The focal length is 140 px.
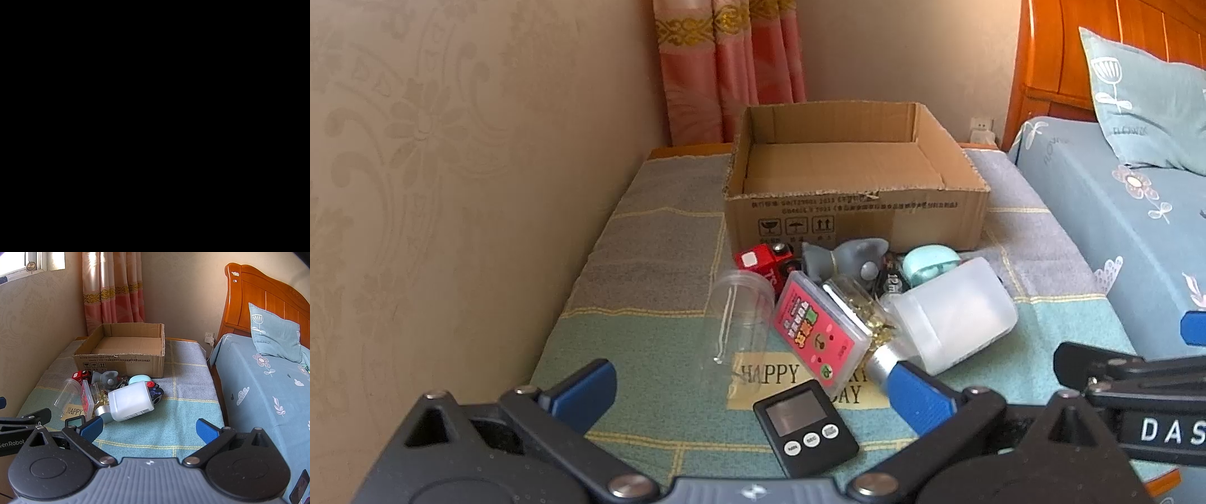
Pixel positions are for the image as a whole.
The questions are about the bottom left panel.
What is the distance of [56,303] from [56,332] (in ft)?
0.411

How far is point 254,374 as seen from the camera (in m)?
0.611

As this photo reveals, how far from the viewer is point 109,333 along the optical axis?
556 mm

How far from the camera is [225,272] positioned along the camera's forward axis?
0.766 metres

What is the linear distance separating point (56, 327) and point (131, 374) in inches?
15.30

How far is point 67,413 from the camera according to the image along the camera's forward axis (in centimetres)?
31.1

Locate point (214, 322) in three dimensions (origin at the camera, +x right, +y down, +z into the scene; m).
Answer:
(0.579, -0.560, 1.122)

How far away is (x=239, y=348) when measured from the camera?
2.628 feet

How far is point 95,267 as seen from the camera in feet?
1.469

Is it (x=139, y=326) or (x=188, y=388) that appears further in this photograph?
(x=139, y=326)

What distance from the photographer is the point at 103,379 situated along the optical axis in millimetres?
344

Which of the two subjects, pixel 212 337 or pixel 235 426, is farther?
pixel 212 337

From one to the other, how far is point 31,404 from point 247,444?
19.02 inches

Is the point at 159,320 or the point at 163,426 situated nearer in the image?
the point at 163,426

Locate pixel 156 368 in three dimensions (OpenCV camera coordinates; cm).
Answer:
(1.6, -4.2, 37.5)

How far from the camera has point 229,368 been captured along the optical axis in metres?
0.862

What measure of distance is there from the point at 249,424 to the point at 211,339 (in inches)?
34.96
